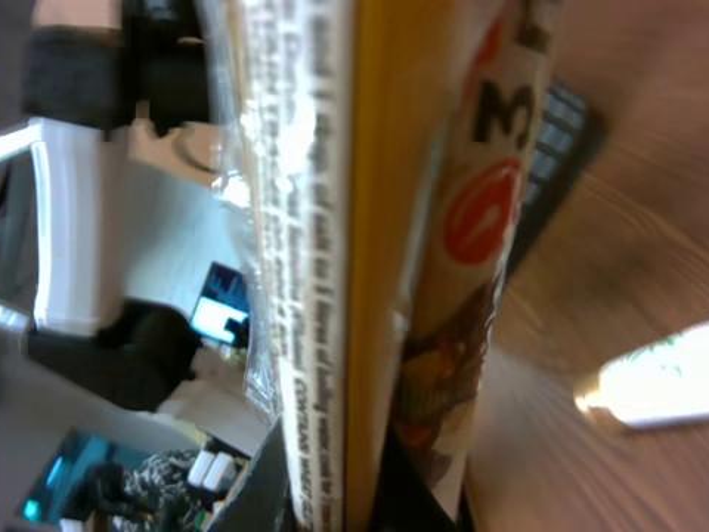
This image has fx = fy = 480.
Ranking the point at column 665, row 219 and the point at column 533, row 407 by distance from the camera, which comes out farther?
the point at column 533, row 407
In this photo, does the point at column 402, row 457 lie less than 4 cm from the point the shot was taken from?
no
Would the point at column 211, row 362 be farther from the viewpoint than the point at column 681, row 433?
yes
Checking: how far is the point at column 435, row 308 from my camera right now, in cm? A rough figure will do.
9 cm
